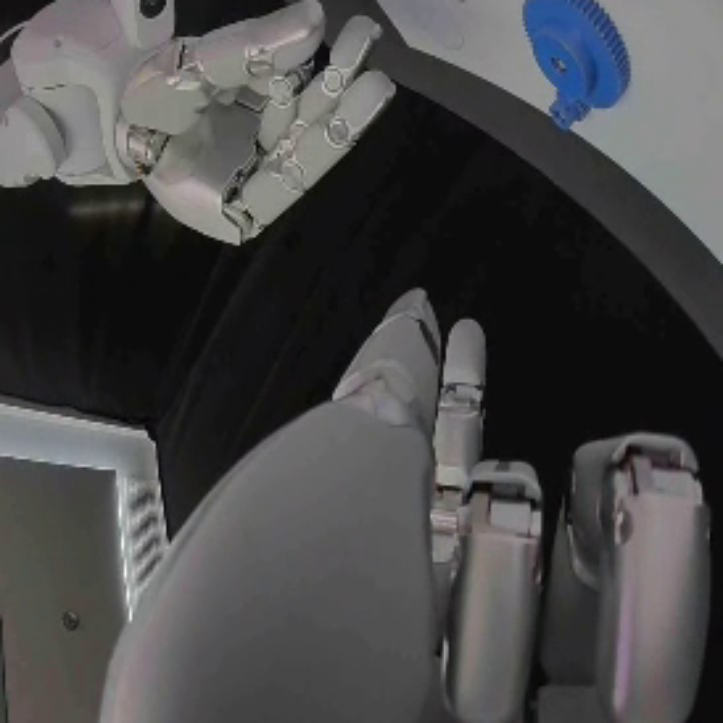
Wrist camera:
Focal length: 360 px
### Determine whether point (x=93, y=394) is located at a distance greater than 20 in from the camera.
yep

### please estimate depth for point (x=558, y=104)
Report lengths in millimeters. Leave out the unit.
179

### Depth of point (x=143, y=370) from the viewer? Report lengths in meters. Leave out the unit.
1.346

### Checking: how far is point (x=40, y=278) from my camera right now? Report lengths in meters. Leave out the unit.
0.860

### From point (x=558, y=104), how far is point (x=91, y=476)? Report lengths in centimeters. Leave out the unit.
169.0

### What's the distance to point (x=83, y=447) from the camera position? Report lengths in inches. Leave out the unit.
48.5

